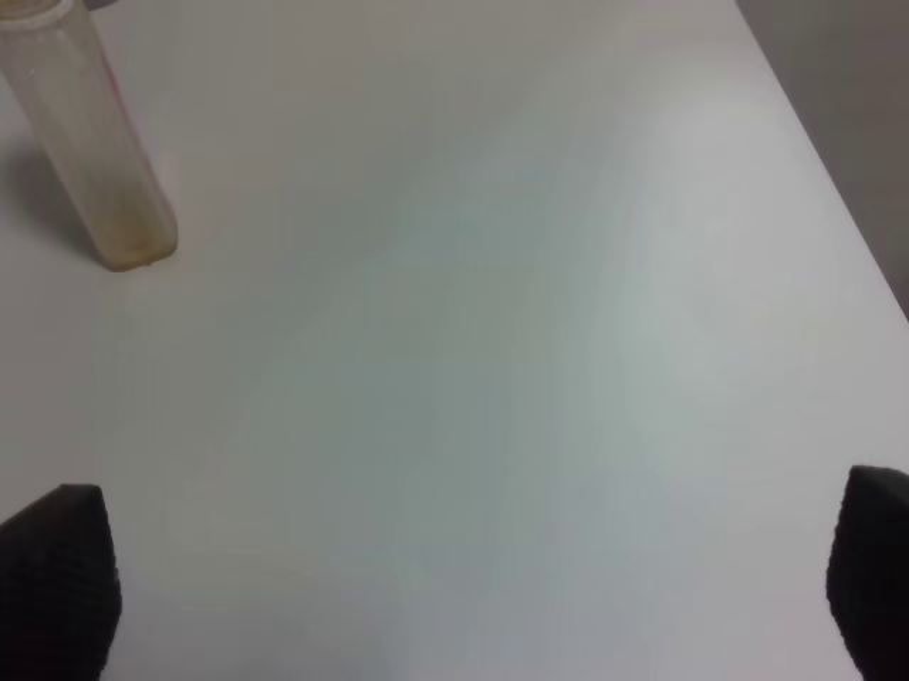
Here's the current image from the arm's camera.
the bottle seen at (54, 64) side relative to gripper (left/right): Left
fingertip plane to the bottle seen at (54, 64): 282mm
